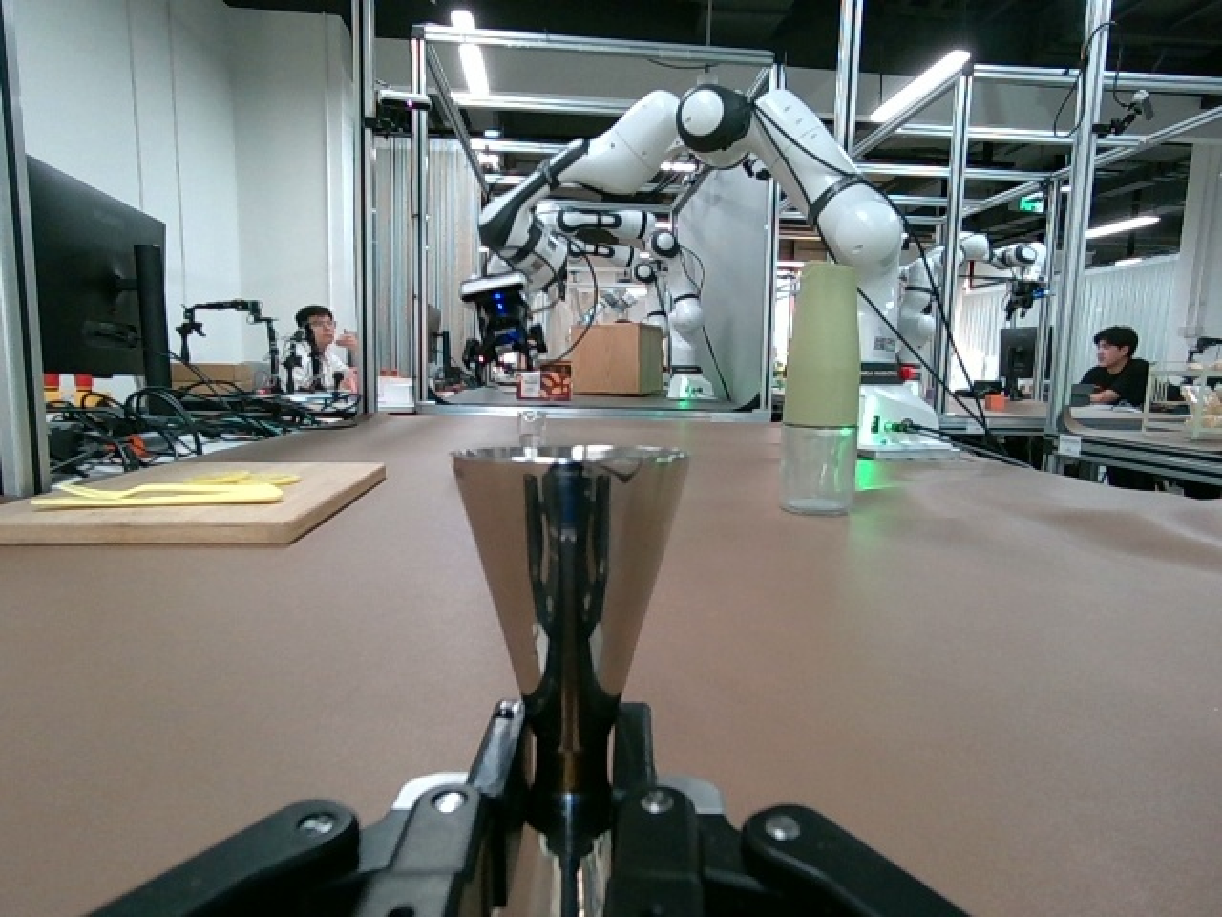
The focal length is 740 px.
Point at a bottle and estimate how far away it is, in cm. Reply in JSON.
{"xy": [825, 352], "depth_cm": 68.5}
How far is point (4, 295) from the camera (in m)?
0.62
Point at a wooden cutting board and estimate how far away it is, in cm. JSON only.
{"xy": [302, 495], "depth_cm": 63.5}
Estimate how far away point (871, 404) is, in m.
1.18
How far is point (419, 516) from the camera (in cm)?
64.7
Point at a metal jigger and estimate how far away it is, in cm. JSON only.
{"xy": [569, 520], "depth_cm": 11.4}
